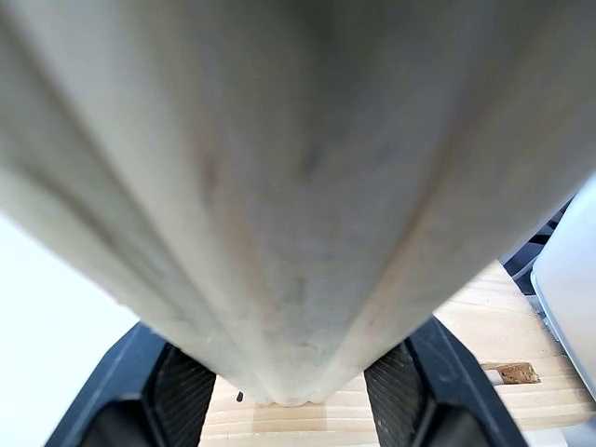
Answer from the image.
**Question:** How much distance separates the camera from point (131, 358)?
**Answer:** 2.4 inches

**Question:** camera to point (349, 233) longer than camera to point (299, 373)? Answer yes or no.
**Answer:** no

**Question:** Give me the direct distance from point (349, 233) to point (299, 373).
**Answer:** 1.7 inches

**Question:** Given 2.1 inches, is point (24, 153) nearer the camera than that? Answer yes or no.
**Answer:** yes

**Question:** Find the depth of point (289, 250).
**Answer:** 1.7 inches

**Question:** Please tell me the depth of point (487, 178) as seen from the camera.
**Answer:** 1.5 inches

